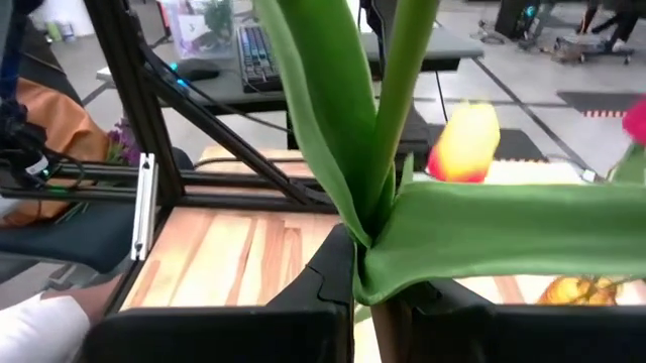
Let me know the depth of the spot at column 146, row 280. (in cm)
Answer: Approx. 44.5 cm
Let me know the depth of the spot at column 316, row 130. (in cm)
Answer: Approx. 8.9 cm
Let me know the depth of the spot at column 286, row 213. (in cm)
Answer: Approx. 55.8 cm
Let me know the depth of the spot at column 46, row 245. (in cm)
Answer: Approx. 79.0 cm
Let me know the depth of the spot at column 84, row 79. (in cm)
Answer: Approx. 273.6 cm
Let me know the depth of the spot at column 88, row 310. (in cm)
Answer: Approx. 55.8 cm
